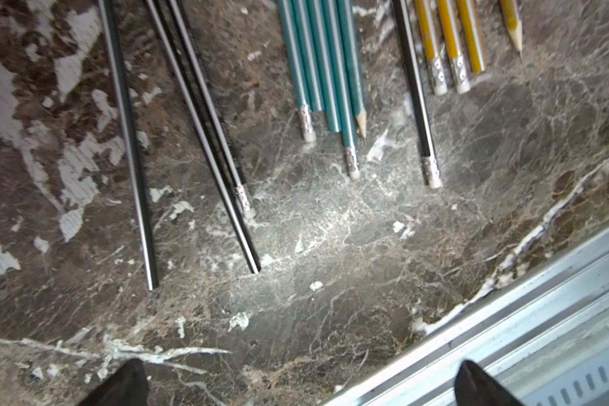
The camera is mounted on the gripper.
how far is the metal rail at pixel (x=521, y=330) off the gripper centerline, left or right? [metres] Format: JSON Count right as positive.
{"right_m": 0.167}
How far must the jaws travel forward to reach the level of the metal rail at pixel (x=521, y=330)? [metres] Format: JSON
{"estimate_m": 0.107}
